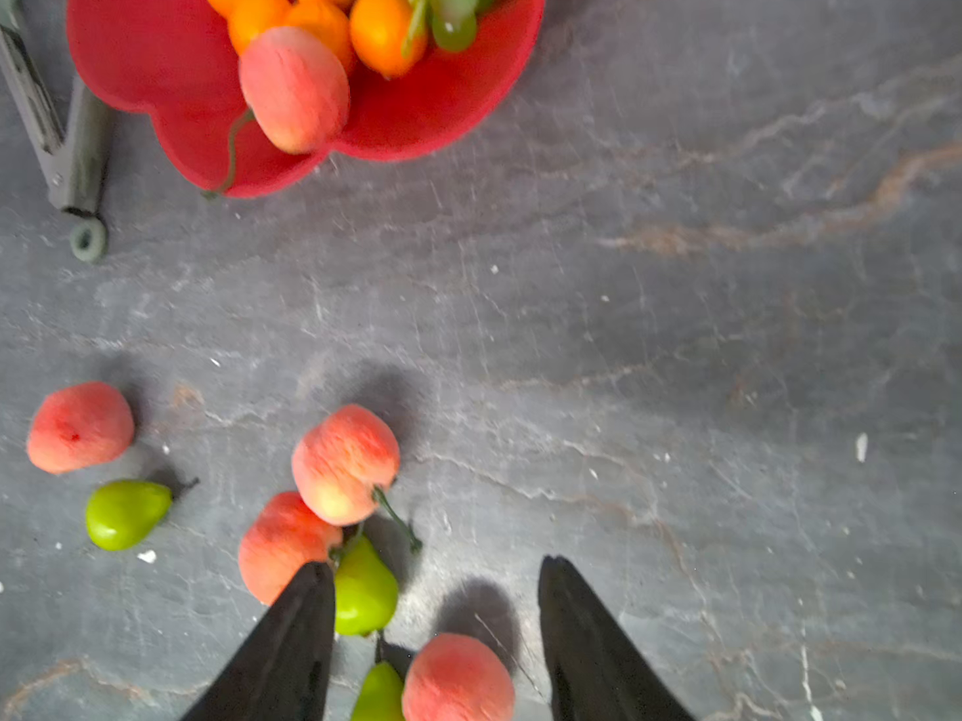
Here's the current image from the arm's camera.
### In standard image coordinates, is the x value of the peach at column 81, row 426 less than half the image width? Answer in JSON.
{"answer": "yes"}

### Which half of the photo, left or right, would you crop off to keep the peach? Answer in JSON.
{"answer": "right"}

